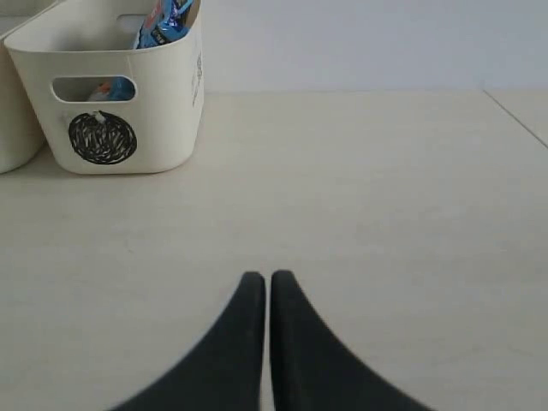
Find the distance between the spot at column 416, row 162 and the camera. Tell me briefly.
I'd estimate 0.498 metres.

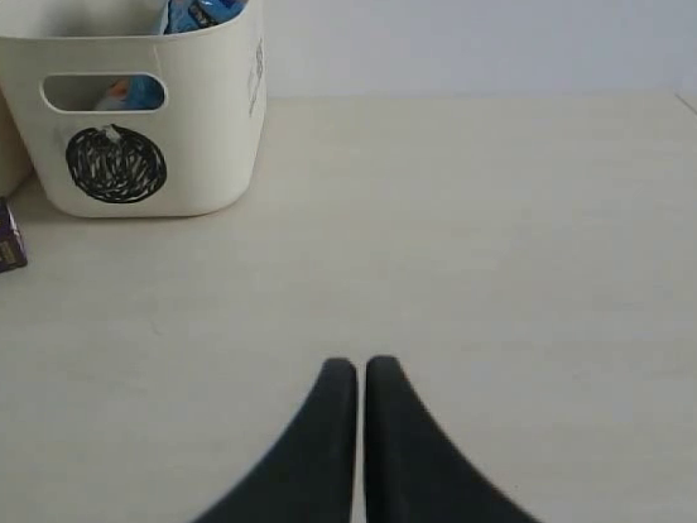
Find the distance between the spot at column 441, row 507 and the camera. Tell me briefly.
I'd estimate 0.070 metres.

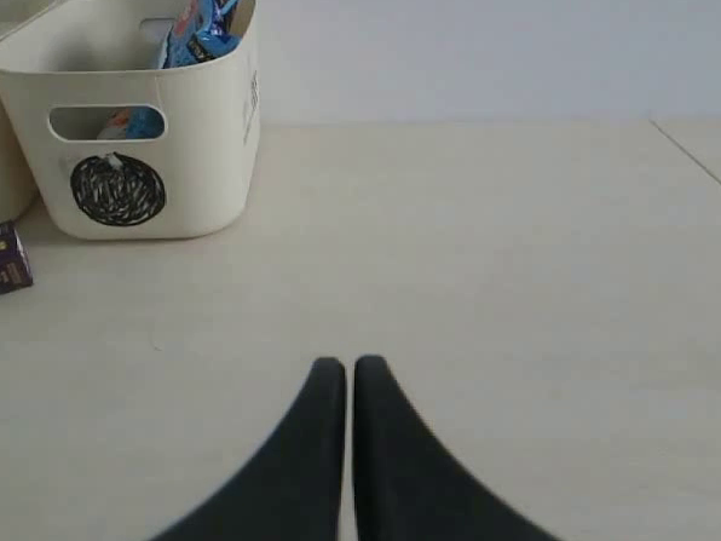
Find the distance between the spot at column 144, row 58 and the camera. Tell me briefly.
I'd estimate 0.602 metres.

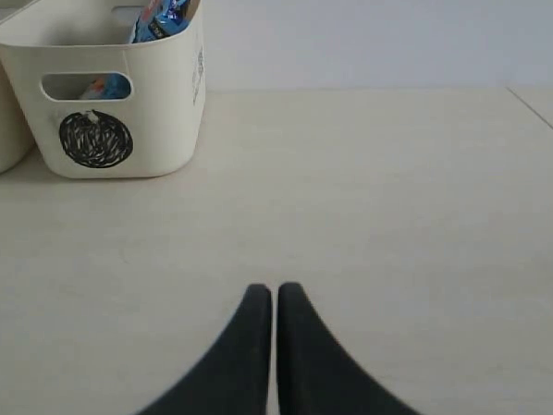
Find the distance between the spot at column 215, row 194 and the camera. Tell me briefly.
I'd estimate 0.455 metres.

